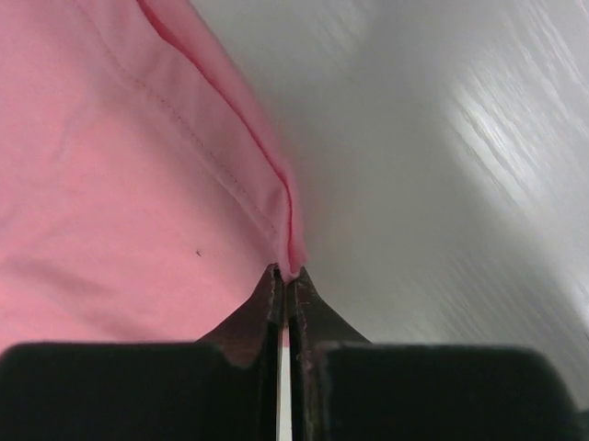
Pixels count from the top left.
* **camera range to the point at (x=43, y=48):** 14 cm
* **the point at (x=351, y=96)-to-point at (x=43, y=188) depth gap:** 4 cm
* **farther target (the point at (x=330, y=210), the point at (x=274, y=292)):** the point at (x=330, y=210)
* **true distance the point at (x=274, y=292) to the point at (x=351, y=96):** 6 cm
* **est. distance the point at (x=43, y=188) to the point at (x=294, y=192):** 11 cm
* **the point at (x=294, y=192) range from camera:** 14 cm
